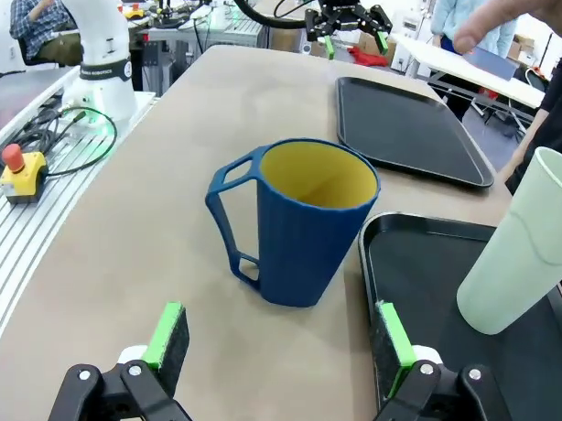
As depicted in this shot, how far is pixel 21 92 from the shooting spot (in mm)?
699

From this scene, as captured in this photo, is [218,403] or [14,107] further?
[14,107]

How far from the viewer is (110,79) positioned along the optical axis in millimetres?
625

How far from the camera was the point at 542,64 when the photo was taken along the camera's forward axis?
2.778 metres

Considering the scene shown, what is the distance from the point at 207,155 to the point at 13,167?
0.373 m

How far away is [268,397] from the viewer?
20.1 cm

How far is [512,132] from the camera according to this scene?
3.210m

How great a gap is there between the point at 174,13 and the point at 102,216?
201.2cm

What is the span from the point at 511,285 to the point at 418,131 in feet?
1.302

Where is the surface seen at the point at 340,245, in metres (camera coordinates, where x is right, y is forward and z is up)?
(0.036, 0.200, -0.022)

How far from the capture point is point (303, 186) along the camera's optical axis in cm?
24.7

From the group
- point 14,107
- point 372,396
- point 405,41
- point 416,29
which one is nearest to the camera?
point 372,396

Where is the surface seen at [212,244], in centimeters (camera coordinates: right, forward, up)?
(-6.3, 29.8, -3.1)

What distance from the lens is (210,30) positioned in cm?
154.4

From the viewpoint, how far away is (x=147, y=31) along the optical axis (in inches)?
61.18

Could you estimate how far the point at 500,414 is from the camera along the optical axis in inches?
2.48

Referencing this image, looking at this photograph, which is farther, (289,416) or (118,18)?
(118,18)

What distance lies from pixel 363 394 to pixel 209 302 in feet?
0.457

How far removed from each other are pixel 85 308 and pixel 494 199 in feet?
1.743

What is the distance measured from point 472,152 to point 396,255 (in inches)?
13.80

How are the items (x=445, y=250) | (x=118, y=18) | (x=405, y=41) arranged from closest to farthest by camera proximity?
(x=445, y=250) → (x=118, y=18) → (x=405, y=41)

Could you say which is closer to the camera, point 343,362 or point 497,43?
point 343,362

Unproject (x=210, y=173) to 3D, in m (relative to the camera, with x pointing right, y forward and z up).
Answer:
(-0.082, 0.376, 0.043)
